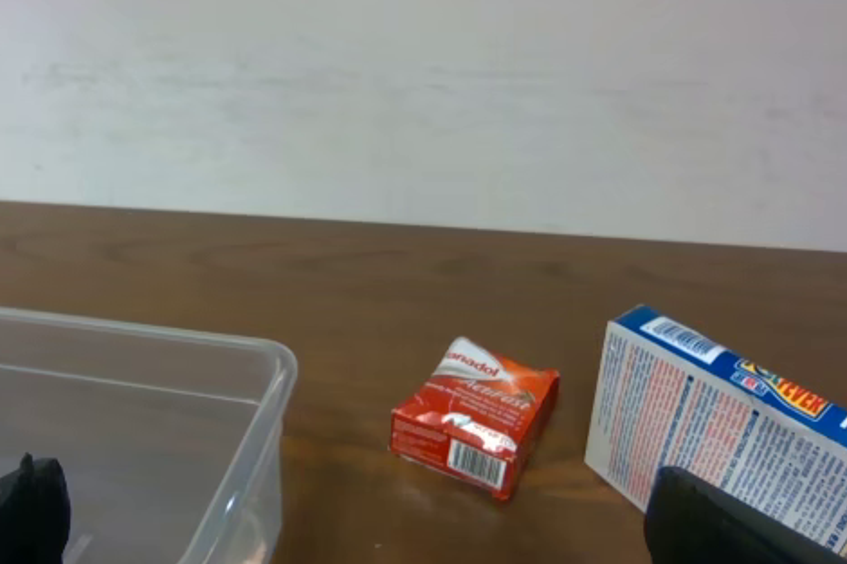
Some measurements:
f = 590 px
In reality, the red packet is 66mm wide.
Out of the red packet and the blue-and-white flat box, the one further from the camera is the red packet.
